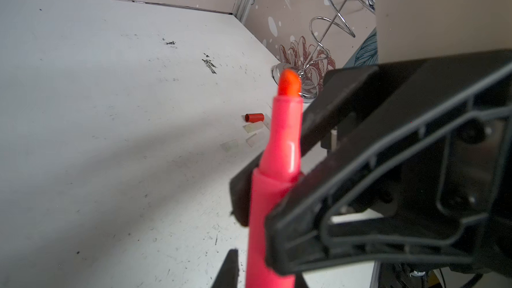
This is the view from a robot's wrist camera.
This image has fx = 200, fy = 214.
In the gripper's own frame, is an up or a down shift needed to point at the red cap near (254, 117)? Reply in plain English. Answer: It's down in the gripper's frame.
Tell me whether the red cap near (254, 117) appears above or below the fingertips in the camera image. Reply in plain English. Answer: In the camera image, the red cap near (254, 117) is above the fingertips.
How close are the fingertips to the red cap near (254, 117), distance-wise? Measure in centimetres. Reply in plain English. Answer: I'd put it at 31.3cm.
